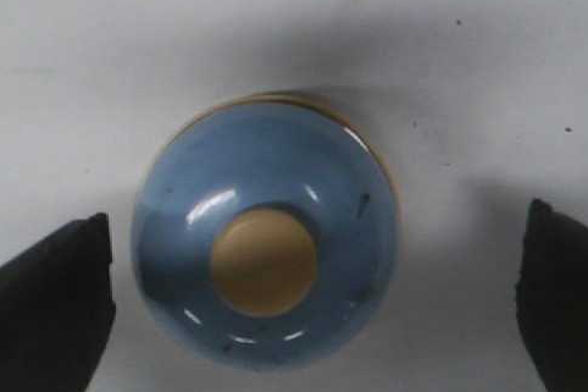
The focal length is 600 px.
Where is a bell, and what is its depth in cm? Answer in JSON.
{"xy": [265, 264], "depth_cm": 11.2}
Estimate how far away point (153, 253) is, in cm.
12.0
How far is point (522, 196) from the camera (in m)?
0.158
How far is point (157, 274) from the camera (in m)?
0.120
